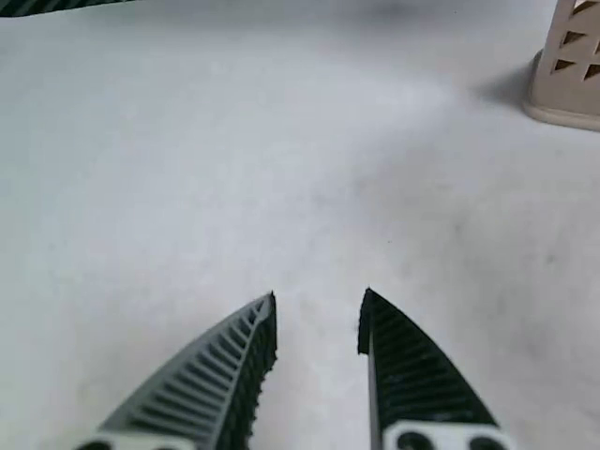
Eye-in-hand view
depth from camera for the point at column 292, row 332 ~0.197m
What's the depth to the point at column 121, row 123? ~0.316m
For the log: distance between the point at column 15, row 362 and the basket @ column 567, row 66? ~0.330m
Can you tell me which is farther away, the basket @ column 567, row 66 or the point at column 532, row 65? the point at column 532, row 65
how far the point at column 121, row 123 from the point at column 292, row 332 ~0.216m
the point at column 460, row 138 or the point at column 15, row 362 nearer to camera the point at column 15, row 362
